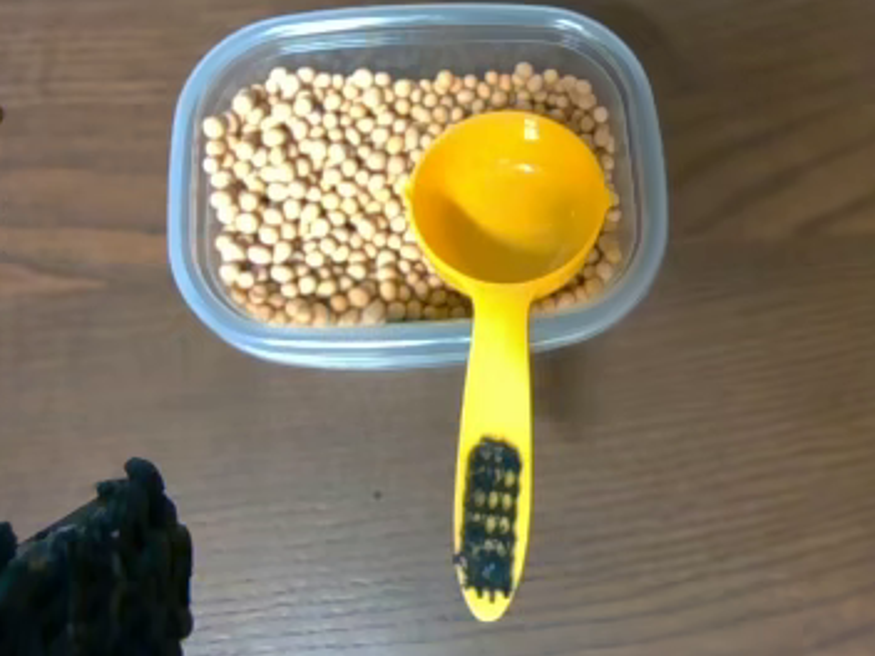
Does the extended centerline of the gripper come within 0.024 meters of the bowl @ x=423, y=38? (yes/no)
No
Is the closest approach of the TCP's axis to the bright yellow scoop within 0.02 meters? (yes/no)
No
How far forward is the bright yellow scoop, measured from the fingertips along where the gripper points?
0.185 meters
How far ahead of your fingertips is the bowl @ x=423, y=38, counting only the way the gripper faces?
0.213 meters
